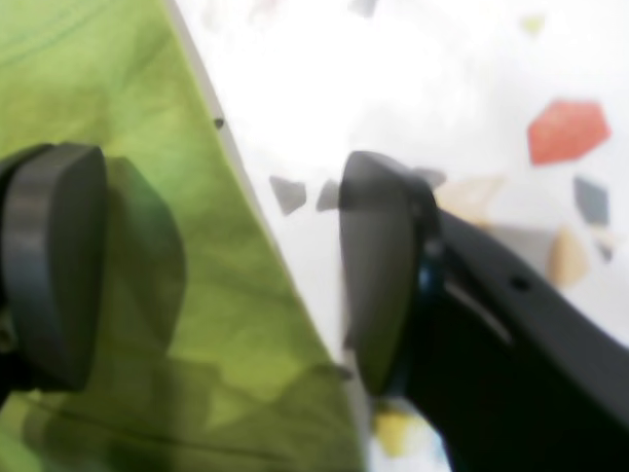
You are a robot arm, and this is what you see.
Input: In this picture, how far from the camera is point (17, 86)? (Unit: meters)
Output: around 0.114 meters
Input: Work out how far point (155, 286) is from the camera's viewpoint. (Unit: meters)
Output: around 0.106 meters
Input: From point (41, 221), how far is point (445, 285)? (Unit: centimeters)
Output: around 5.7 centimeters
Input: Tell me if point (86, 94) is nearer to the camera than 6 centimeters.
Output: no
